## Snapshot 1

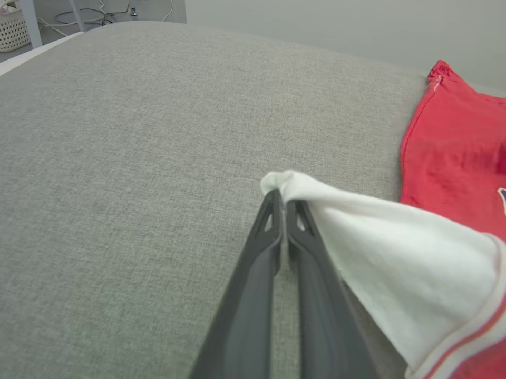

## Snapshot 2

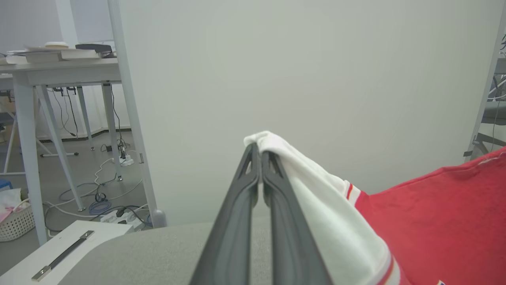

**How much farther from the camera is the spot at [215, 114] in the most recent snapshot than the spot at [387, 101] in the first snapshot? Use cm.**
33.7 cm

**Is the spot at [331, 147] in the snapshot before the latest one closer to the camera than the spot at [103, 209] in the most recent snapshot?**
Yes

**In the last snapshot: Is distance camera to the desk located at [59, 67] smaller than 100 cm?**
Yes

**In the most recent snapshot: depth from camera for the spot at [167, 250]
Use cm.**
36.6 cm

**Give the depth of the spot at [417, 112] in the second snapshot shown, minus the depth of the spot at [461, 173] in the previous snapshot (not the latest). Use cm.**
44.6 cm

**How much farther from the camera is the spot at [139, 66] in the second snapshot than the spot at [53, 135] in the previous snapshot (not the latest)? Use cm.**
34.4 cm

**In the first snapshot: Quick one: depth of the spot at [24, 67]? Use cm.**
27.6 cm

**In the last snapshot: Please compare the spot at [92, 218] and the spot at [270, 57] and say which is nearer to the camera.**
The spot at [270, 57]

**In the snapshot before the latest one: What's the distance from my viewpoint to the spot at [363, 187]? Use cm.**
17.9 cm

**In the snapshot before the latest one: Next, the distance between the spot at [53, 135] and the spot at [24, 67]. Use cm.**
15.2 cm

